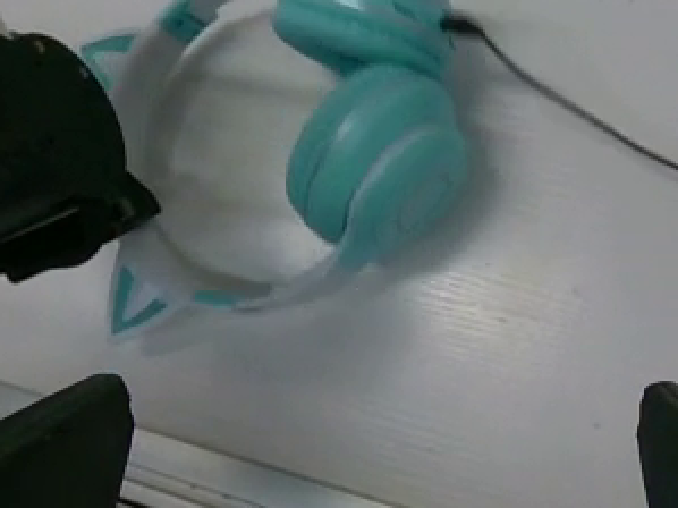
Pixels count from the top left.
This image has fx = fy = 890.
Seen from the camera, the spot at pixel (295, 382) lies at a depth of 17.8 inches.
Of the spot at pixel (443, 35) and the spot at pixel (125, 130), the one with the larger depth is the spot at pixel (125, 130).
In the comparison between the spot at pixel (282, 223) and the spot at pixel (660, 481), the closer to the camera is the spot at pixel (660, 481).
The direct distance between the spot at pixel (282, 223) and the spot at pixel (443, 35) works out to 5.2 inches.
Seen from the camera, the spot at pixel (141, 481) lies at a depth of 18.6 inches.
The range from the camera to the spot at pixel (261, 486) is 17.7 inches.
